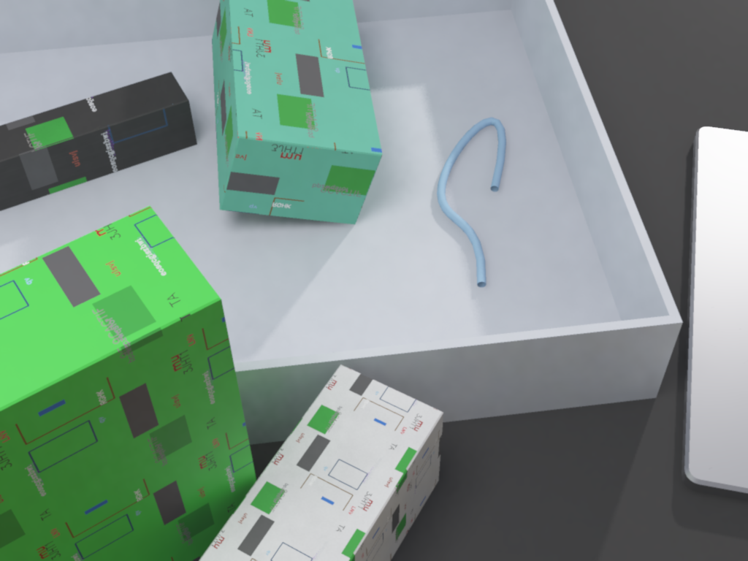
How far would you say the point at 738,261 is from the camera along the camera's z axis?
0.691 m

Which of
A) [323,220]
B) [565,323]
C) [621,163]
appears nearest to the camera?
[565,323]

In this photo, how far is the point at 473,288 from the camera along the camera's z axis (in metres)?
0.690

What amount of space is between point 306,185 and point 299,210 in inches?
0.93

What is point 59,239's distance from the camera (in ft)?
2.367

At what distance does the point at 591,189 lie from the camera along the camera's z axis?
2.320 feet

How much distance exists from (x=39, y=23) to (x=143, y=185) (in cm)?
19.0

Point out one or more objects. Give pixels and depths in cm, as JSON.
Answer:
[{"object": "box", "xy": [293, 109], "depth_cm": 68.5}]

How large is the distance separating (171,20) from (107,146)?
0.528 ft

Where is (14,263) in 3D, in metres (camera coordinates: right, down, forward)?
(-0.243, -0.012, 0.708)

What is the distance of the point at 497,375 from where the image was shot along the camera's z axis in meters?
0.597

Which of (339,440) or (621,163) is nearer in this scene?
(339,440)

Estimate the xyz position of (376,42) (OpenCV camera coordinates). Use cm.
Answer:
(0.2, -19.6, 86.0)

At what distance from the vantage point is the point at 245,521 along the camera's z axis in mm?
506

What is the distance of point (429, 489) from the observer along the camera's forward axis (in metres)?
0.588

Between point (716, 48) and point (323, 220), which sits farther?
point (716, 48)

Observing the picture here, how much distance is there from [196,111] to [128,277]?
40.7cm

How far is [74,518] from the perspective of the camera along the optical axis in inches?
17.88
